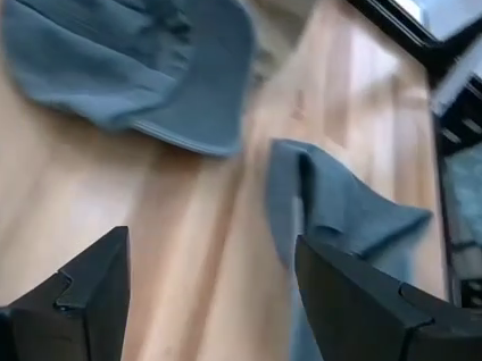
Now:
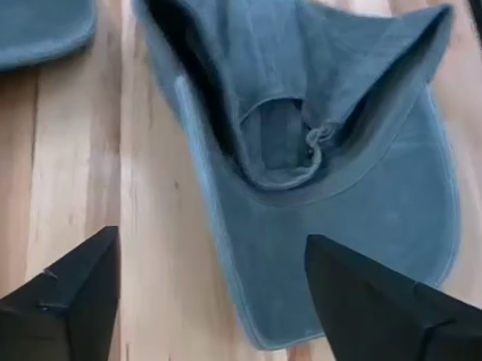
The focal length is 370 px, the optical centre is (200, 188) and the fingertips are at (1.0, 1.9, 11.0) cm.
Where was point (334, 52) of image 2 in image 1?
[361, 212]
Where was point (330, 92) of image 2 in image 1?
[353, 234]
